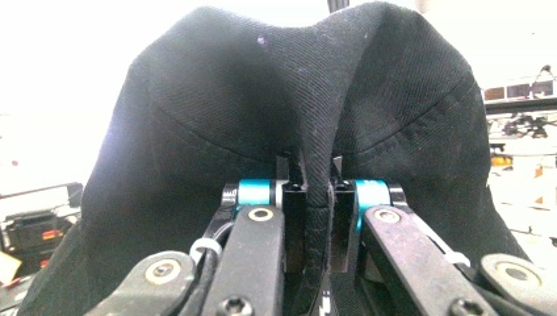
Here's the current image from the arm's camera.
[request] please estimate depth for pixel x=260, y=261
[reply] 58 mm
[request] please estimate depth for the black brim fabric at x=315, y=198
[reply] 83 mm
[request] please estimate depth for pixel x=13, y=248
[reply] 2060 mm
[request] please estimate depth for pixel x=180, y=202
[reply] 107 mm
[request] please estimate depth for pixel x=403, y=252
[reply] 61 mm
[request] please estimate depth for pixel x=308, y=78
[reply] 79 mm
